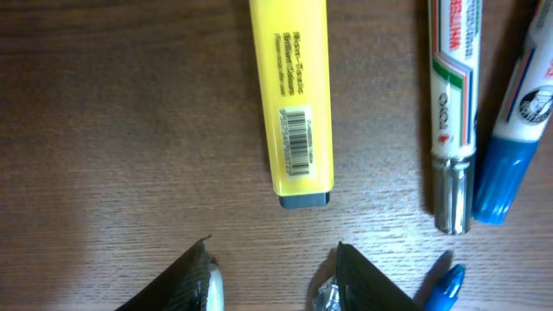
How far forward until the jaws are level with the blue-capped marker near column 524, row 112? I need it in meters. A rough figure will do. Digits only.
0.03
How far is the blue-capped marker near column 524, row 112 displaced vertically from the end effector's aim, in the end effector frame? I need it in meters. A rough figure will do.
up 0.04
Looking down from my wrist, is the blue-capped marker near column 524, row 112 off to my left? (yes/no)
No
